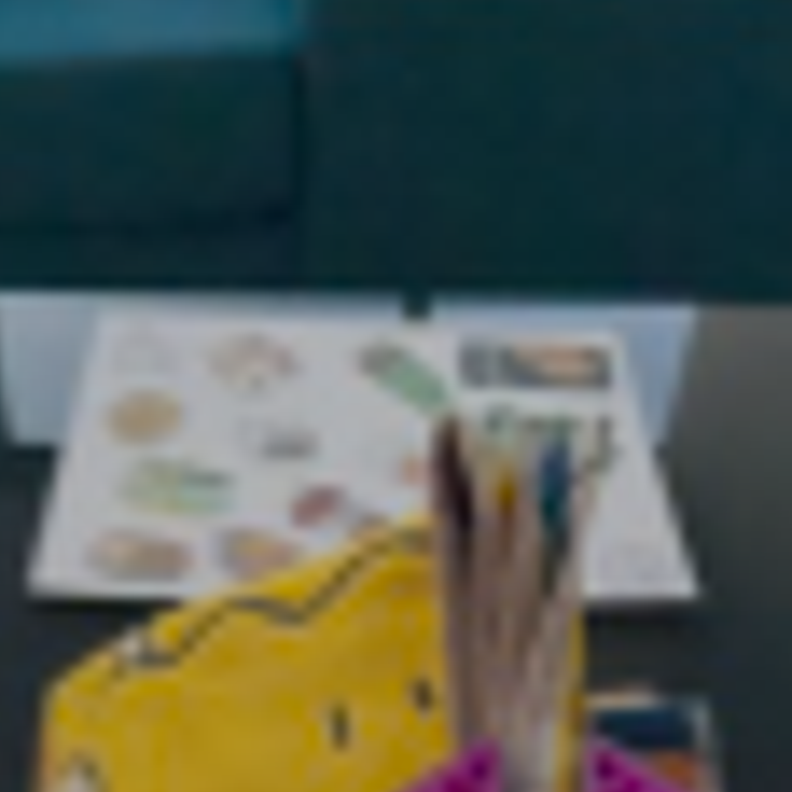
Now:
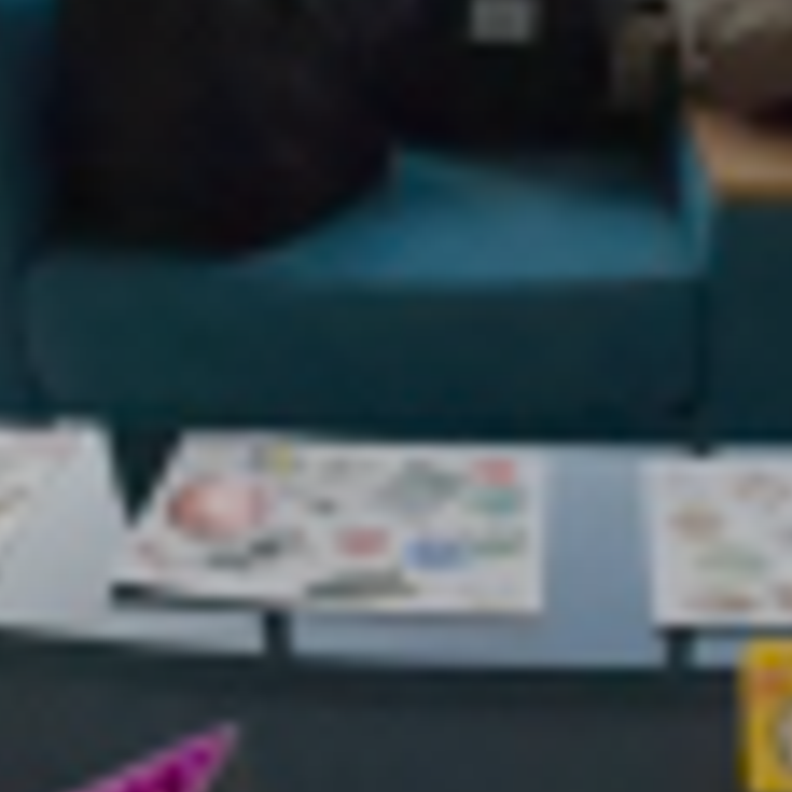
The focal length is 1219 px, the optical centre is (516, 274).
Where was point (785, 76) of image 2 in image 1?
out of view
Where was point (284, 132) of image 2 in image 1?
out of view
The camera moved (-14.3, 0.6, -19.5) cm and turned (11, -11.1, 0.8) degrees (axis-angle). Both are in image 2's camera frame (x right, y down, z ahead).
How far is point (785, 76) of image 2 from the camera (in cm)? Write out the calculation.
Same point in image 1: out of view, so can't triangulate
Depth by eye ~ 105.8 cm
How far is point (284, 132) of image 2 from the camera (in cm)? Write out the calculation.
Same point in image 1: out of view, so can't triangulate
Depth by eye ~ 105.7 cm
